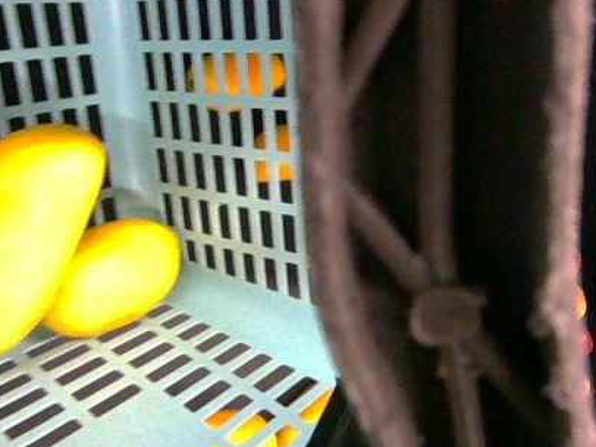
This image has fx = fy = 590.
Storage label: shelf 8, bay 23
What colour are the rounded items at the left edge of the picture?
Bright yellow.
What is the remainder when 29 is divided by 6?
The remainder is 5.
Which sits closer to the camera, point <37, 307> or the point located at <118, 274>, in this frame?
point <37, 307>
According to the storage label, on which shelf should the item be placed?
The item should be placed on shelf 8.
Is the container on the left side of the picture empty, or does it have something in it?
It has something in it.
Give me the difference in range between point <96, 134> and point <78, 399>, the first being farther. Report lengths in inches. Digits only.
2.3
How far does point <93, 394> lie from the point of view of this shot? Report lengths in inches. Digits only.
10.5
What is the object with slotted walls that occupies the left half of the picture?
It is a plastic basket or crate.
